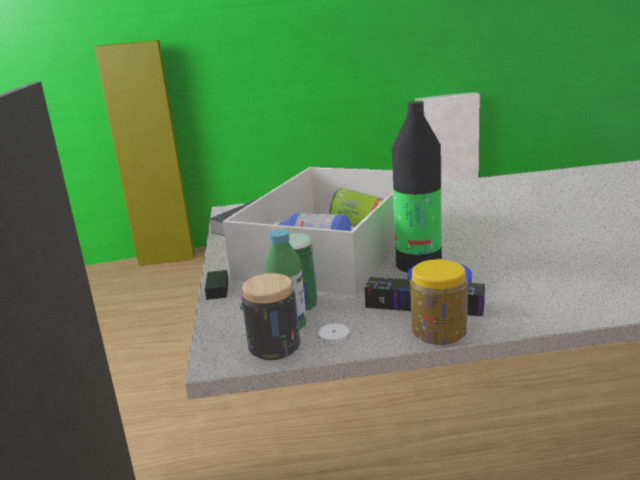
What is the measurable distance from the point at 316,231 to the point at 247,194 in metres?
2.72

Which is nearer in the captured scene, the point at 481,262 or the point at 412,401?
the point at 481,262

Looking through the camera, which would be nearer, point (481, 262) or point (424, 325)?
point (424, 325)

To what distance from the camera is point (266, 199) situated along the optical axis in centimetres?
128.6

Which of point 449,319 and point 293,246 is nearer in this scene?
point 449,319

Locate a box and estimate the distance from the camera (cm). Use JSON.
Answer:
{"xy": [216, 284], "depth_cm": 112.5}

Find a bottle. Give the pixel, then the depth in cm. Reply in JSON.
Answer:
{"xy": [417, 190], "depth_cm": 109.4}

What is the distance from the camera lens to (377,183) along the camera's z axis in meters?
1.41

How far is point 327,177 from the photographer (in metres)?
1.45

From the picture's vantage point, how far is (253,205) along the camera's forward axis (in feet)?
4.07

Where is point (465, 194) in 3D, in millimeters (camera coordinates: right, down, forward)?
(369, -115, 1568)

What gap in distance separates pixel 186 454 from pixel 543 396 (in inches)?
48.91

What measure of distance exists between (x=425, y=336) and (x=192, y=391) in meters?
0.35

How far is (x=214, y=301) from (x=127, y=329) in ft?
6.30

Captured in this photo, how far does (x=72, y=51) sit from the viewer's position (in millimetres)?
3247

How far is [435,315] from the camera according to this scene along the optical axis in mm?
896

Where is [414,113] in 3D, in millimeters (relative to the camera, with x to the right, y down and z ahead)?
(164, -219, 1073)

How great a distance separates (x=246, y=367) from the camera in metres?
0.90

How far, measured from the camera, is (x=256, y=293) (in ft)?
2.88
